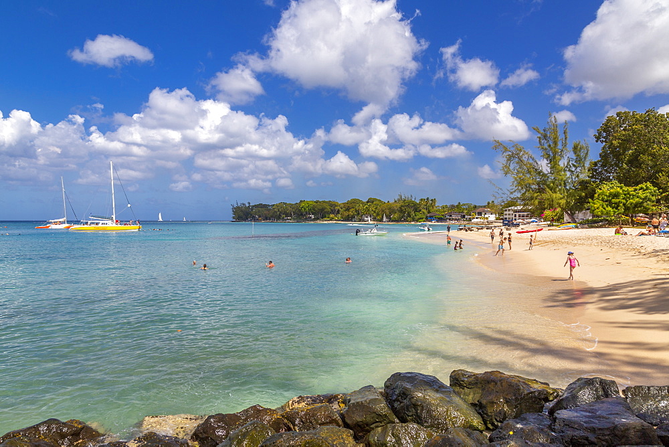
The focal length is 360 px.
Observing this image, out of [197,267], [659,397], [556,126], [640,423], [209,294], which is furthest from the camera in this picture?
[556,126]

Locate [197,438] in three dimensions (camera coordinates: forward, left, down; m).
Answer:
(5.39, 2.06, 3.24)

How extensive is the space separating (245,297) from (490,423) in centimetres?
1260

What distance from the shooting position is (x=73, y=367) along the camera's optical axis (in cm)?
861

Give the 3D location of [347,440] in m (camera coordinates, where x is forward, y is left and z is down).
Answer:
(4.76, -0.17, 2.89)

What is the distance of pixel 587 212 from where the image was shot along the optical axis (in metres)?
68.7

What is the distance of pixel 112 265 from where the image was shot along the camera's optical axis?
2850 centimetres

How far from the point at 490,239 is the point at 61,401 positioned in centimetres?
5608

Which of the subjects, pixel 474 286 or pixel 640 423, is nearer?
pixel 640 423

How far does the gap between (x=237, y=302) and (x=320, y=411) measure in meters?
10.5

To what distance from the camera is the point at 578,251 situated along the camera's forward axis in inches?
1046

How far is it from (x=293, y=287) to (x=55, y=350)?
34.4 feet

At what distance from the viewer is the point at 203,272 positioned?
2456 cm

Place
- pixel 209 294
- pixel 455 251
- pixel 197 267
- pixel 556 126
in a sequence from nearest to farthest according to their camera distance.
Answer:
pixel 209 294 < pixel 197 267 < pixel 455 251 < pixel 556 126

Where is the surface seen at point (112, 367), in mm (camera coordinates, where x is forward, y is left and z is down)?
(8531, 5300, 3435)

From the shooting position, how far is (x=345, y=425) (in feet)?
17.9

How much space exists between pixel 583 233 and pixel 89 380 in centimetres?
4276

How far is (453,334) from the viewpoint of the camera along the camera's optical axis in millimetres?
10281

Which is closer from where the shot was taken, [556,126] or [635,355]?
[635,355]

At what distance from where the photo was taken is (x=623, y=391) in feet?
18.5

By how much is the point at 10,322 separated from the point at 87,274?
12.8 m

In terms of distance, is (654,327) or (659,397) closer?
(659,397)

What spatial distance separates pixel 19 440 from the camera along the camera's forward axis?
192 inches
